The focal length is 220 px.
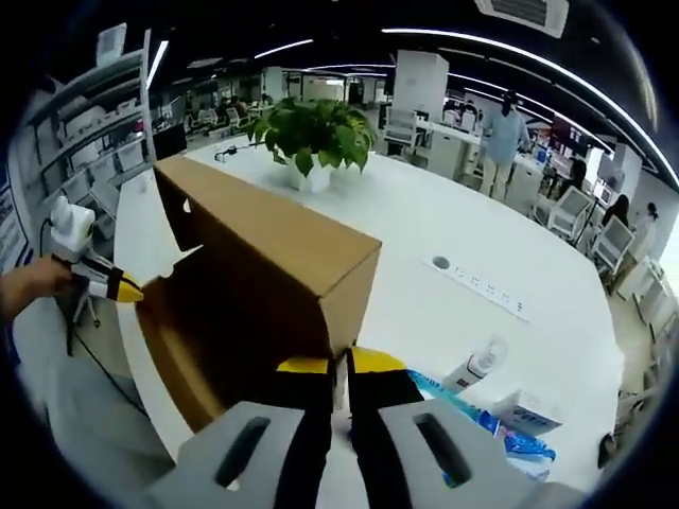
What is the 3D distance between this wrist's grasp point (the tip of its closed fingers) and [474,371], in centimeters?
16.7

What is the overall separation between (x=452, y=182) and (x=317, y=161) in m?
0.588

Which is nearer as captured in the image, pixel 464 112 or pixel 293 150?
pixel 293 150

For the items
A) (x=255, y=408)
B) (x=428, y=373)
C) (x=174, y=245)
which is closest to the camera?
(x=255, y=408)

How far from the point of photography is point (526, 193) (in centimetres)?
192.6

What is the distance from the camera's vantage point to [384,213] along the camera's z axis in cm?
58.9

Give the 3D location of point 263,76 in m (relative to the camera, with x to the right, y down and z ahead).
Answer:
(-2.164, -4.892, 4.596)

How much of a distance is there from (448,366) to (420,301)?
0.129 metres

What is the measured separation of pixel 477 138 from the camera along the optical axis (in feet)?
8.263

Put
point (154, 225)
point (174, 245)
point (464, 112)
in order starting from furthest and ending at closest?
1. point (464, 112)
2. point (154, 225)
3. point (174, 245)

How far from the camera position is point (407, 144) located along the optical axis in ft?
9.283

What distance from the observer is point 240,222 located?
89 mm

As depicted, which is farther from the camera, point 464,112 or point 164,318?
point 464,112

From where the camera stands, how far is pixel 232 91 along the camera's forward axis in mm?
4480

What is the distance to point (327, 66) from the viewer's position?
4688 mm

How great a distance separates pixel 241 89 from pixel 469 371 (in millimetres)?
6993

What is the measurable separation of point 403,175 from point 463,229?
0.375 meters

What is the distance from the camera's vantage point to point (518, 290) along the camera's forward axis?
38.8 cm

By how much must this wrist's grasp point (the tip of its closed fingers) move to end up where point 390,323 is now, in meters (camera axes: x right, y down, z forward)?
(0.068, 0.060, 0.206)

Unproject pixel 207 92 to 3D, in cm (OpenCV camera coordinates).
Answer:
(-361.4, -429.1, 411.1)

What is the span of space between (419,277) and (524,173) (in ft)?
8.645

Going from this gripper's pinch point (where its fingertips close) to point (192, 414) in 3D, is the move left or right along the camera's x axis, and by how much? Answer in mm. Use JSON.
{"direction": "left", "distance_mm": 194}

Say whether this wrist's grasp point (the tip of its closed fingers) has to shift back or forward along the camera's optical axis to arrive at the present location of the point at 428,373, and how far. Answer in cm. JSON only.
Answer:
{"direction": "forward", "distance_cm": 13.9}

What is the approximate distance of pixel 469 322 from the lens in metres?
0.332

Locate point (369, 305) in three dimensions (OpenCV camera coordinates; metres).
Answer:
(0.048, 0.091, 0.360)

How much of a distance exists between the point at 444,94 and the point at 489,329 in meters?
5.544
